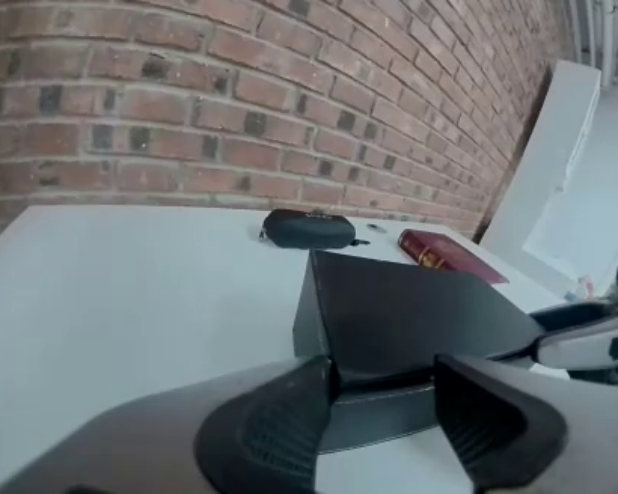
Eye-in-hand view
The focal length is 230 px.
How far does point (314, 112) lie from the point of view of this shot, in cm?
It's 43.6 centimeters away.
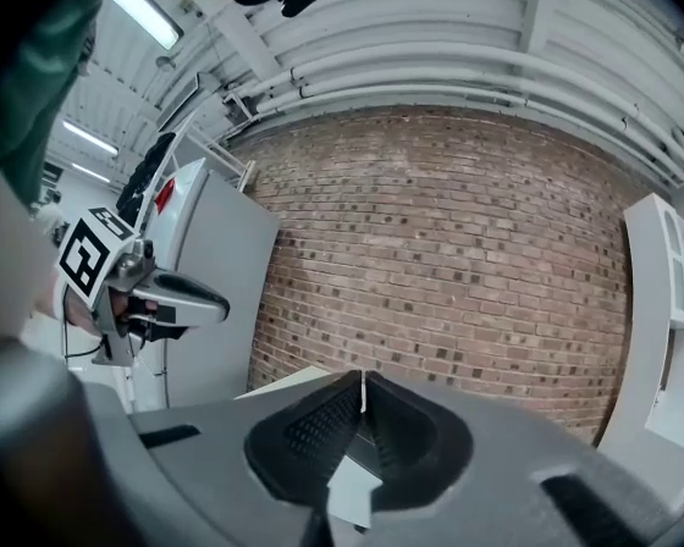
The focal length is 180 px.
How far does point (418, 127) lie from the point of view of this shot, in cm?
It's 94.4 centimeters away.
